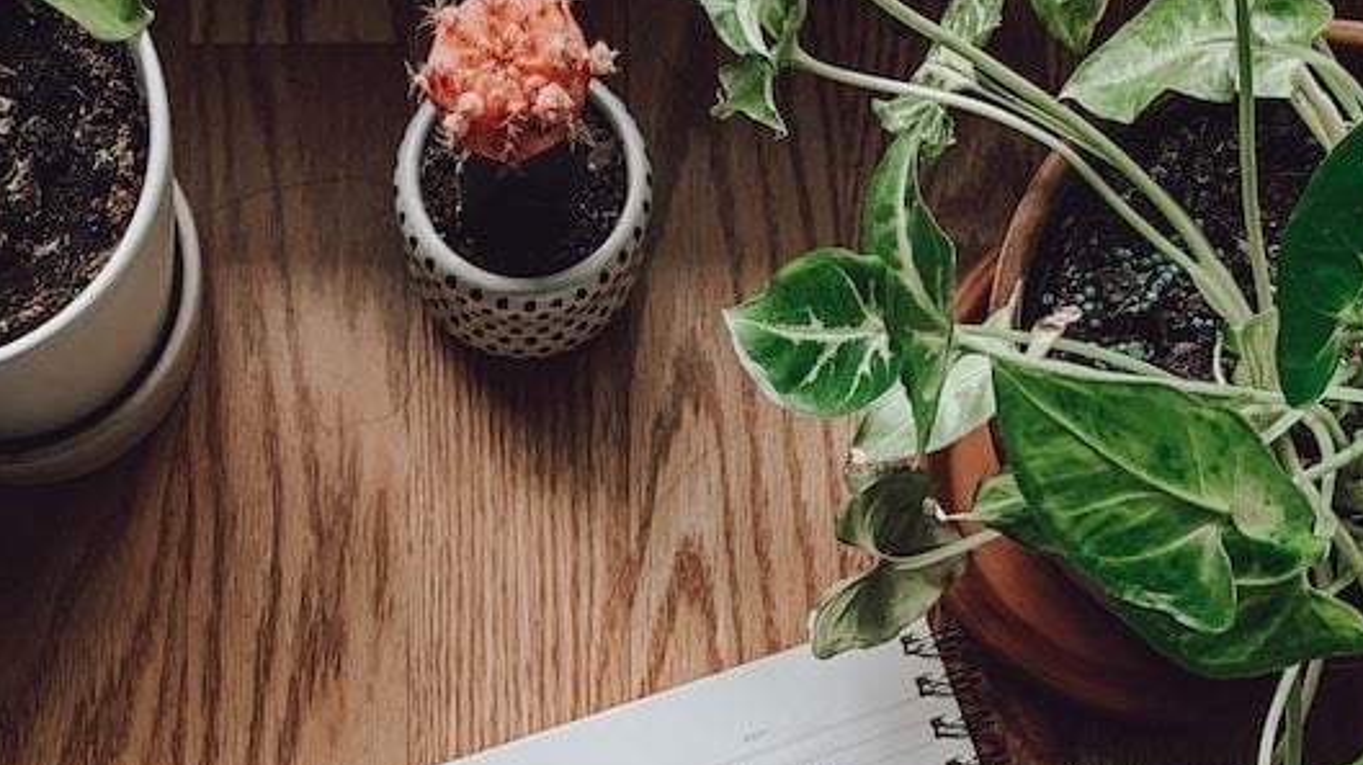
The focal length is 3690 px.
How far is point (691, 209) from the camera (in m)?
1.04
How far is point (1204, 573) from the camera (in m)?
0.74
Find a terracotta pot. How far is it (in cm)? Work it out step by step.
Position in the image: (1037, 583)
Endpoints: (1057, 691), (1335, 21)
Apparent size = sqrt((1335 - 1057)**2 + (691 - 21)**2) = 725 px
Actual size ~ 19.0 cm
Depth = focal length * actual size / apparent size = 3690 * 19.0 / 725 = 96.7 cm
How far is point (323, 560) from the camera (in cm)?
103.8
